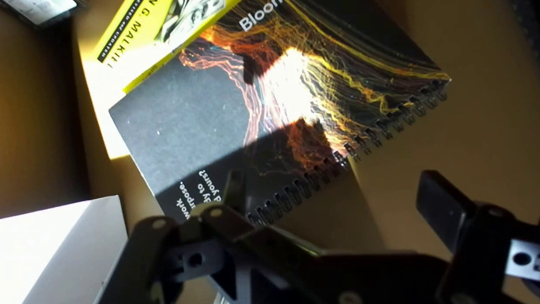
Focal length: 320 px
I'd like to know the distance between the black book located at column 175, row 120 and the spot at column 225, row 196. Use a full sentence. A straight line from the black book located at column 175, row 120 to the spot at column 225, row 196 would be 16.2 cm long.
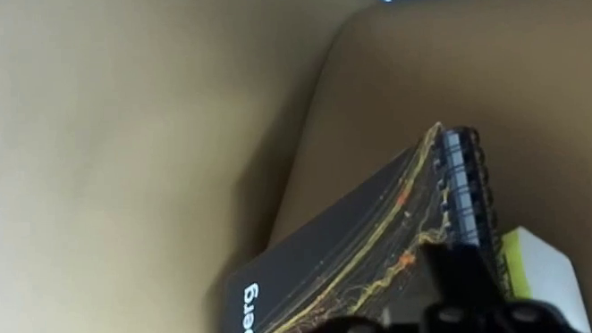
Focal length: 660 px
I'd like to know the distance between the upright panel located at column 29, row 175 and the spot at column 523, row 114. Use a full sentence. A straight line from the upright panel located at column 29, row 175 to the spot at column 523, row 114 would be 25.8 cm long.
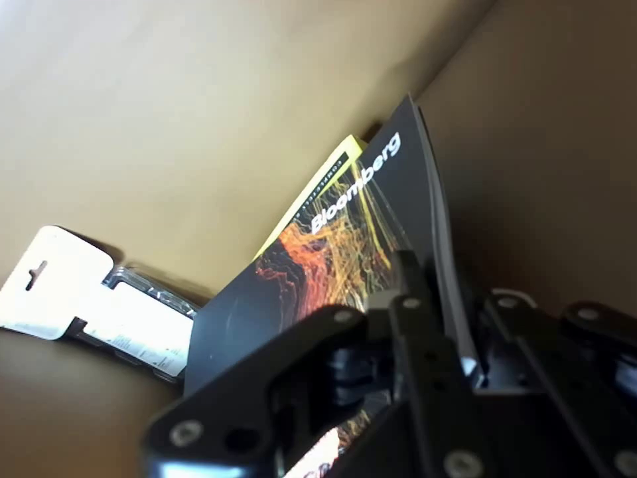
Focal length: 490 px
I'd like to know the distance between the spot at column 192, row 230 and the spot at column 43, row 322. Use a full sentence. A straight line from the spot at column 192, row 230 to the spot at column 43, row 322 would be 14.6 cm long.
